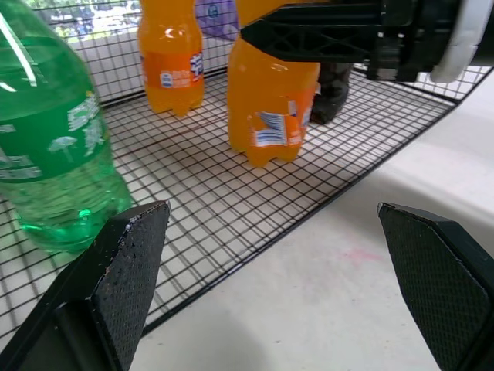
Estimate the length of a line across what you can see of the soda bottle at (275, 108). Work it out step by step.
True span ≈ 6.2 cm
Opposite edges: (228, 98), (309, 115)
Apparent span = √((309 − 228)² + (115 − 98)²) = 83 px
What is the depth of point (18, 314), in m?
0.167
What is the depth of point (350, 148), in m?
0.282
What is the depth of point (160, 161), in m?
0.270
